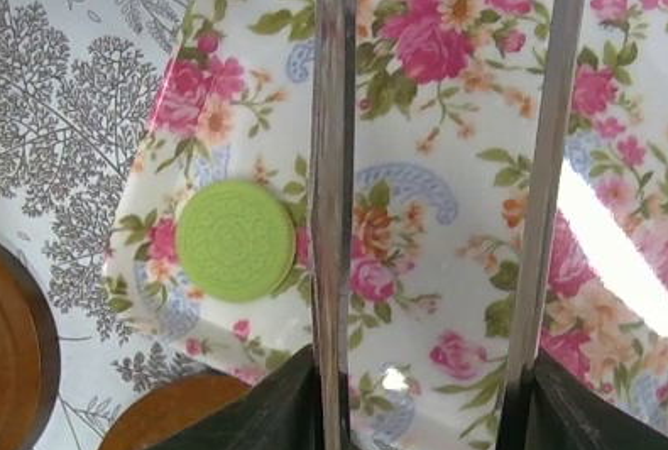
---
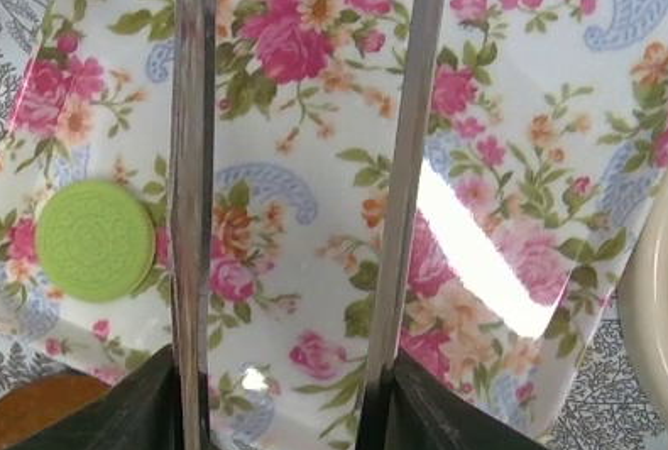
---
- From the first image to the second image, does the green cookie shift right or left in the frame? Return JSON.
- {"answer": "left"}
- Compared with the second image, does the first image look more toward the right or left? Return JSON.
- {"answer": "left"}
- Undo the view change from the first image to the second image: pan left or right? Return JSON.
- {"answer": "left"}
